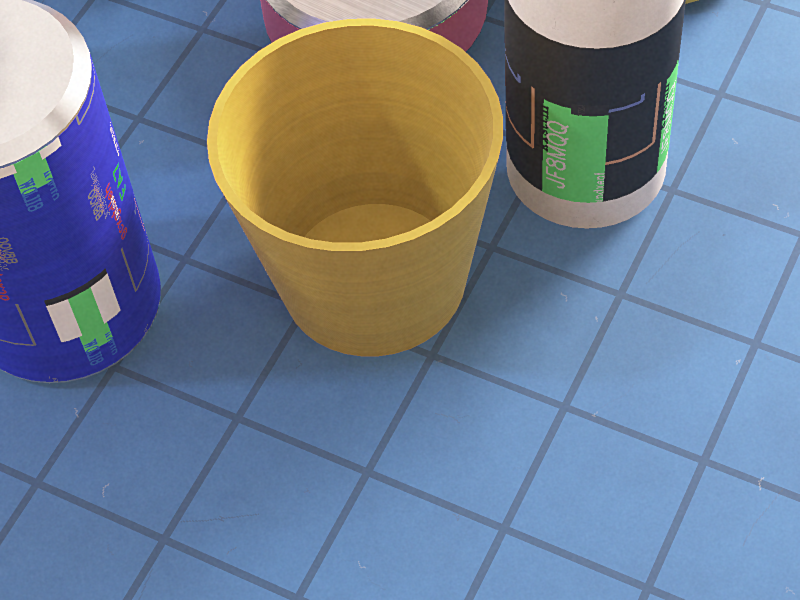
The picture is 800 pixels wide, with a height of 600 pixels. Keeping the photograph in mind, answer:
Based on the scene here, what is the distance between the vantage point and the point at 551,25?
1.686ft

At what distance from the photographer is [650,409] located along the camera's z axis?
1.816ft

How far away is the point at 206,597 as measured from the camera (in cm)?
52.7

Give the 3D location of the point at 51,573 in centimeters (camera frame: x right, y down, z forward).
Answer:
(-10.8, 8.5, 53.4)

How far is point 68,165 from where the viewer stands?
0.489 meters

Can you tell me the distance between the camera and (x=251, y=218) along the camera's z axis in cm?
50.4

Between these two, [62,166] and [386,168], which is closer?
[62,166]

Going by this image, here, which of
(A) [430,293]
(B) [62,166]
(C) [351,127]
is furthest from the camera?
(C) [351,127]

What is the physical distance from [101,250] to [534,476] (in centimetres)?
15.2

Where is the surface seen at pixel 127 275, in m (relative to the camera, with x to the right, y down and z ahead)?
(-0.087, -0.008, 0.547)

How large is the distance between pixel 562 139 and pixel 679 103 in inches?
3.31

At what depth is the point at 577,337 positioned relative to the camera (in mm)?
570

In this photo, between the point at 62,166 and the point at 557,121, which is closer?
the point at 62,166

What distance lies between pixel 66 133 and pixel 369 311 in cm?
11.2

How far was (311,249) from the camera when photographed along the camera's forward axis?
49.8 centimetres

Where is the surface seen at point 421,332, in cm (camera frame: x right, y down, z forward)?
(0.7, 1.1, 56.4)

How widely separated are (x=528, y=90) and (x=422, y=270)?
0.238 feet

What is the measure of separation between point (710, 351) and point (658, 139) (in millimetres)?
72

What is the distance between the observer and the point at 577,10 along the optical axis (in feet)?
1.654

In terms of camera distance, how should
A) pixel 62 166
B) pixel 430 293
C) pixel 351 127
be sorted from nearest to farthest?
1. pixel 62 166
2. pixel 430 293
3. pixel 351 127

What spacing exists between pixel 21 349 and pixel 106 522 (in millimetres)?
62

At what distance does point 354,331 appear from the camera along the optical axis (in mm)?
551
